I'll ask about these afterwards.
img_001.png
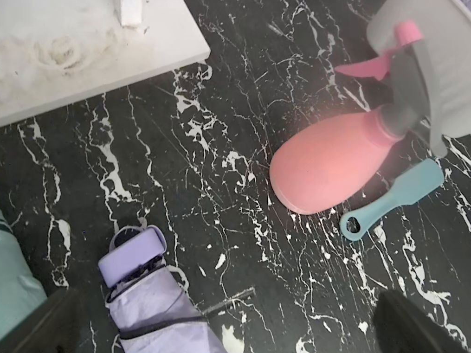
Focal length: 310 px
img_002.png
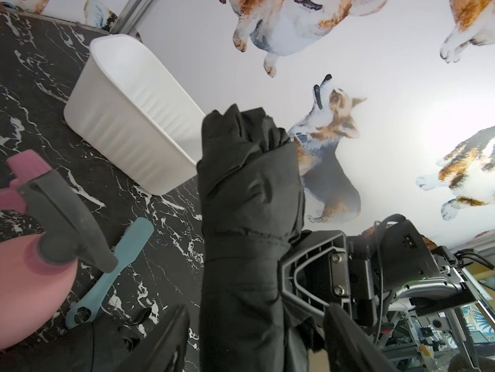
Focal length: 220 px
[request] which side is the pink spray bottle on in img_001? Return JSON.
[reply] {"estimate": "right"}
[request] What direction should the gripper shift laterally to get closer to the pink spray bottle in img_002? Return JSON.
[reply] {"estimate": "left"}
